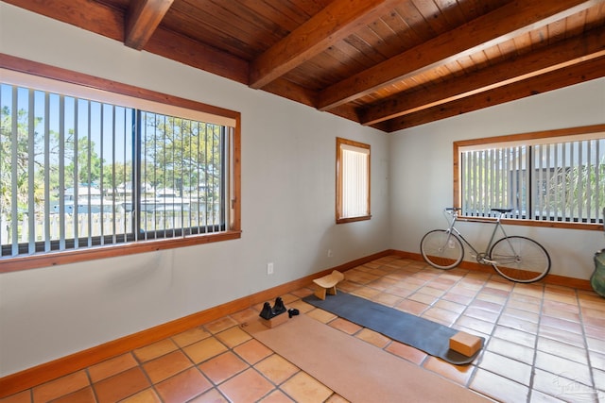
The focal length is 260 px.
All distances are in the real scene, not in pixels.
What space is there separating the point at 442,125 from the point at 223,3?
3800 millimetres

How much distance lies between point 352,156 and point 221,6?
276 cm

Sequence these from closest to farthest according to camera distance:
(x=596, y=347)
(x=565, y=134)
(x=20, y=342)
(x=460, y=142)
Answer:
1. (x=20, y=342)
2. (x=596, y=347)
3. (x=565, y=134)
4. (x=460, y=142)

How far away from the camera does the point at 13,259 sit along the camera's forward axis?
1597mm

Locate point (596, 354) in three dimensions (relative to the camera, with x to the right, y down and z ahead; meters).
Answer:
(2.20, 1.14, 1.96)

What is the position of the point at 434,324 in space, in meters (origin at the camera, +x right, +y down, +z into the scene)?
(1.22, 1.14, 2.43)

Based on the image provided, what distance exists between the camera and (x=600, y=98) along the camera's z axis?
3172 millimetres

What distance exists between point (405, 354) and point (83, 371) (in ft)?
7.51

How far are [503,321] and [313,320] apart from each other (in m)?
1.80

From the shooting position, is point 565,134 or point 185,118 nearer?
point 185,118

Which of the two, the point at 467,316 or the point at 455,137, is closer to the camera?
the point at 467,316

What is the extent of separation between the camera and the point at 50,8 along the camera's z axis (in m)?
1.71

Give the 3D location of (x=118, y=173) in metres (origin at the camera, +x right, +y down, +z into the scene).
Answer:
(-1.41, -0.22, 2.01)

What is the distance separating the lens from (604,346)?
2.04m

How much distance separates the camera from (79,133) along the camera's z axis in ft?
6.04

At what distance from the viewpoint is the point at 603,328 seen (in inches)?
90.9

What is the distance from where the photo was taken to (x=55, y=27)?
173cm

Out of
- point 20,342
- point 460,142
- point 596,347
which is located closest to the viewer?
point 20,342

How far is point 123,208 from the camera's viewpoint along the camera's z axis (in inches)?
80.6

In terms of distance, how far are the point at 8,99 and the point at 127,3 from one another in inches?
40.4

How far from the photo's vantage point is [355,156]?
168 inches

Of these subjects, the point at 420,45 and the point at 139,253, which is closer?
the point at 139,253

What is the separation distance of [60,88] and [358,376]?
9.03 feet
